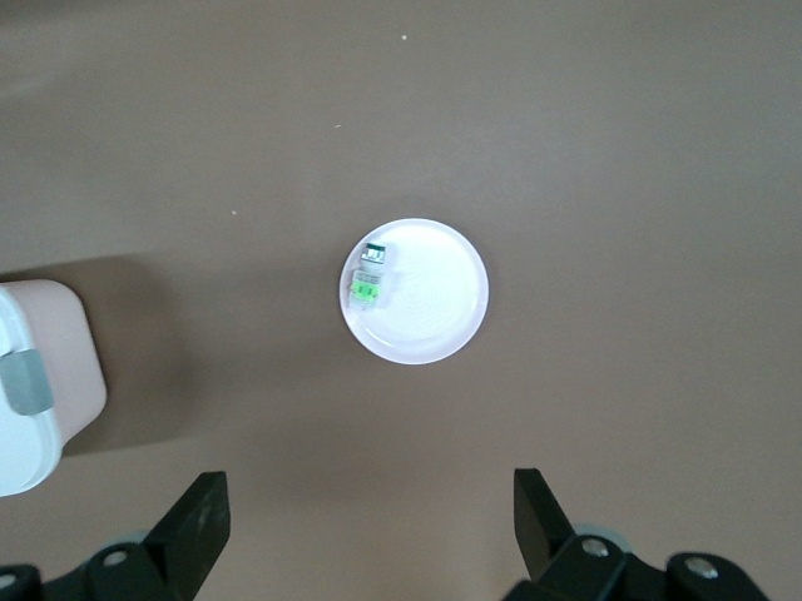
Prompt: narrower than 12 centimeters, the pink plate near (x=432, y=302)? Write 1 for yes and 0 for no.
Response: 0

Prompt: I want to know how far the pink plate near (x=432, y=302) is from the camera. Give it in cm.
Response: ~62.4 centimeters

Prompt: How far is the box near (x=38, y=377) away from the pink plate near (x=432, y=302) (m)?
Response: ~0.438 meters

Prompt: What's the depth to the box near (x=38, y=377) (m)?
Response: ~0.489 meters

